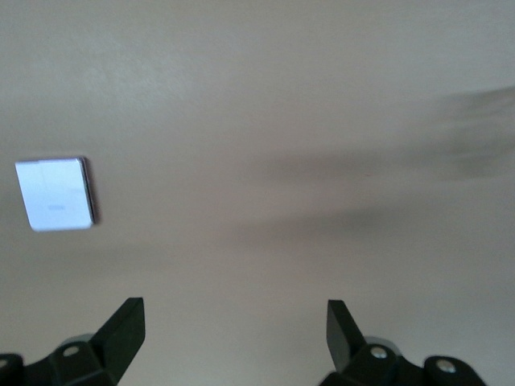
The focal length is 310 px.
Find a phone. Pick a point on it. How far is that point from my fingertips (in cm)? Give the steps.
Where the fingertips would meet: pixel (239, 307), depth ≈ 16.4 cm
Phone: pixel (55, 194), depth ≈ 37.7 cm
Forward = object depth − fingertip depth = 37.7 − 16.4 = 21.3 cm
Right of the fingertips ≈ -23.9 cm
Down from the fingertips ≈ -6.0 cm
Distance = √(forward² + right² + down²) = √(21.3² + (-23.9)² + (-6.0)²) = 32.6 cm
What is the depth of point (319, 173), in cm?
38.2
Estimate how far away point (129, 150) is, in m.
0.373
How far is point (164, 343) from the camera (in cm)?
44.4
